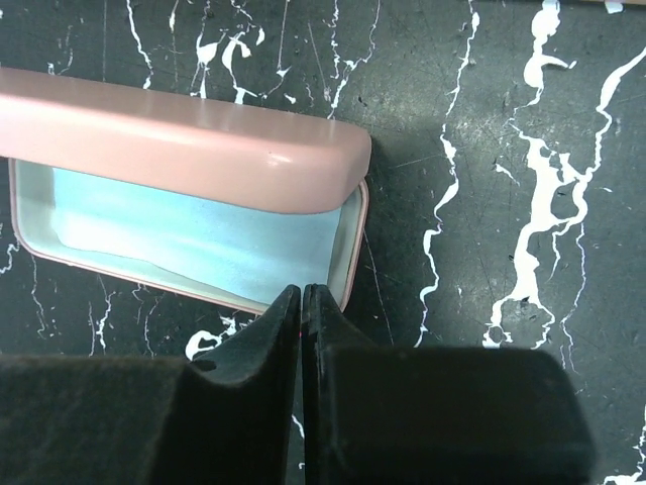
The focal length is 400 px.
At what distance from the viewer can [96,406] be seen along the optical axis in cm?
3.1

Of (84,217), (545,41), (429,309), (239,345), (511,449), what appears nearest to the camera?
(511,449)

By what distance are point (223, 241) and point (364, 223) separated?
6.3cm

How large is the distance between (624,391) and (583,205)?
7.8cm

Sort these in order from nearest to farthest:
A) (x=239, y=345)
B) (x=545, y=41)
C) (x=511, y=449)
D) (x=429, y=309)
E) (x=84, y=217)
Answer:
(x=511, y=449), (x=239, y=345), (x=545, y=41), (x=429, y=309), (x=84, y=217)

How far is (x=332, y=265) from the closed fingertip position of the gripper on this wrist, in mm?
24

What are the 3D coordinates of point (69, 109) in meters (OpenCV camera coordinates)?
(-0.067, -0.036, 0.104)

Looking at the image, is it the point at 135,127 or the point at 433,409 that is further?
the point at 135,127

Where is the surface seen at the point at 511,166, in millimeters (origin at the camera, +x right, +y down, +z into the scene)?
(70, -30, 147)

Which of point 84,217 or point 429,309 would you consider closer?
point 429,309

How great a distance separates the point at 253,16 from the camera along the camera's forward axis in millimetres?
155

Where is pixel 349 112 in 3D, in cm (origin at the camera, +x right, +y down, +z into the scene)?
(1.0, -5.2, 15.6)

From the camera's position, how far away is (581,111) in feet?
0.454

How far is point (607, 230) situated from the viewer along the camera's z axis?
0.145 metres

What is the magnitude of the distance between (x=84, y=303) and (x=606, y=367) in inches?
9.63

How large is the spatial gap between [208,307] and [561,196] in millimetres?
158

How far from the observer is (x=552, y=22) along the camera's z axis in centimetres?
13.4

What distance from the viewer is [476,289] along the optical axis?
0.161 m

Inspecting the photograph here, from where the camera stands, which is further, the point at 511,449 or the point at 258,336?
the point at 258,336

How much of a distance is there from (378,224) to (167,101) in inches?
3.57

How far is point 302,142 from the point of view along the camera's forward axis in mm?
102

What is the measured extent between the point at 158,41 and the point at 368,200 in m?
0.111

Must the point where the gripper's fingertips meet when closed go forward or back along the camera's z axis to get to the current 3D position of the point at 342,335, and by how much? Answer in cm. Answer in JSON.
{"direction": "back", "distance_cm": 5.7}

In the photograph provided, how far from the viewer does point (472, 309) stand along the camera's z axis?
0.163 m

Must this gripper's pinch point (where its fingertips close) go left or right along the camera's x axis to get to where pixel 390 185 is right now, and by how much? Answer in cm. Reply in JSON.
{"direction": "right", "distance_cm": 3.5}

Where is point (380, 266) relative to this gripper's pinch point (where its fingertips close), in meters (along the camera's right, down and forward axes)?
(0.032, -0.008, 0.018)

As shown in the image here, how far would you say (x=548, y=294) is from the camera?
0.509 ft
